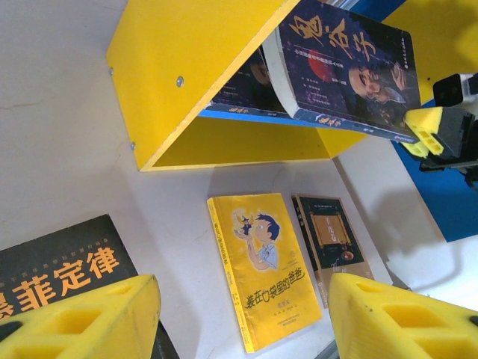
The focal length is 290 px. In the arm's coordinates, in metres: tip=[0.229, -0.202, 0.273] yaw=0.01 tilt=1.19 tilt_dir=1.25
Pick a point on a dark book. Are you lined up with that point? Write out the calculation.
Dark book: pixel (342, 71)
Spot straight below the gripper: (63, 355)
Gap right in the image: about 0.145 m
Gap up in the image: about 0.254 m
Image right, in the arm's axes = (cos(yaw), sin(yaw)) = (cos(0.01), sin(0.01)) = (1.000, 0.010)
Image up, in the arm's axes = (-sin(yaw), cos(yaw)) = (-0.010, 1.000)
Move = gap right * image right + gap up * image up = 0.145 * (1.000, 0.010) + 0.254 * (-0.010, 1.000) = (0.142, 0.255) m
Target = tip + move = (0.229, -0.202) + (0.142, 0.255) = (0.371, 0.053) m
Length of the move = sqrt(0.142^2 + 0.255^2) = 0.292 m
Lined up (within 0.02 m)? 0.292 >= 0.02, so no
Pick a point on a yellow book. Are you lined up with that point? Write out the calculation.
Yellow book: pixel (274, 298)
Spot straight below the gripper: (63, 355)
Gap right in the image: about 0.245 m
Gap up in the image: about 0.081 m
Image right, in the arm's axes = (cos(yaw), sin(yaw)) = (cos(0.01), sin(0.01)) = (1.000, 0.010)
Image up, in the arm's axes = (-sin(yaw), cos(yaw)) = (-0.010, 1.000)
Move = gap right * image right + gap up * image up = 0.245 * (1.000, 0.010) + 0.081 * (-0.010, 1.000) = (0.244, 0.083) m
Target = tip + move = (0.229, -0.202) + (0.244, 0.083) = (0.473, -0.119) m
Length of the move = sqrt(0.244^2 + 0.083^2) = 0.258 m
Lined up (within 0.02 m)? 0.258 >= 0.02, so no
